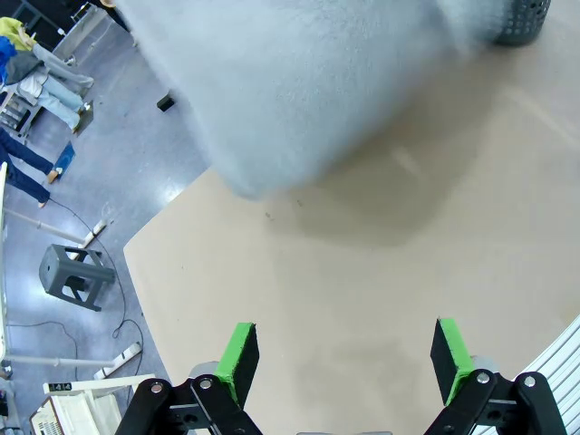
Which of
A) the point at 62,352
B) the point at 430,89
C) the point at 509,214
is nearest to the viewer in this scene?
the point at 509,214

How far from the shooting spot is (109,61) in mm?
2934

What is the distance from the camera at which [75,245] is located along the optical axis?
213.4 centimetres

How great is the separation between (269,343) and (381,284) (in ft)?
0.614

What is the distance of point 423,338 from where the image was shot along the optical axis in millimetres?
387

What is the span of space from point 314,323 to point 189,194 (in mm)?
346

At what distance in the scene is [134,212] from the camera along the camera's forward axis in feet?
6.434

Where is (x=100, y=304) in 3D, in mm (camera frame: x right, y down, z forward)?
(-1244, 548, 1868)

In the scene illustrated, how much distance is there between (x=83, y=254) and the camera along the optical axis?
6.149 feet

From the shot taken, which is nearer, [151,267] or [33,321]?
[151,267]

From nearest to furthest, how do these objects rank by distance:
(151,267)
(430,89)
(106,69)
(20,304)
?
(430,89)
(151,267)
(20,304)
(106,69)

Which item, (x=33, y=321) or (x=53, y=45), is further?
(x=53, y=45)

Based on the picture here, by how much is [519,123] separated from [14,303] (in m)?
3.930

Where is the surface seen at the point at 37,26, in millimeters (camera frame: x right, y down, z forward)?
(-3613, -2805, 3060)

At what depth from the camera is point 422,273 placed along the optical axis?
16.28 inches

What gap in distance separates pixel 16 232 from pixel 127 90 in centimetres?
207.9

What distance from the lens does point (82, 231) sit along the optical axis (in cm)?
216.3

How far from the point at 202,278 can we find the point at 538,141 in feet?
1.959

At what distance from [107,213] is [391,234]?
217.7 centimetres

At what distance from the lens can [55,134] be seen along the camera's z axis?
2954 mm

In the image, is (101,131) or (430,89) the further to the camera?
(101,131)

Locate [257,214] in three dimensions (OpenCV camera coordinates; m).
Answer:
(-0.052, -0.012, 0.542)

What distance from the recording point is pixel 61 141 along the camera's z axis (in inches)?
110.72
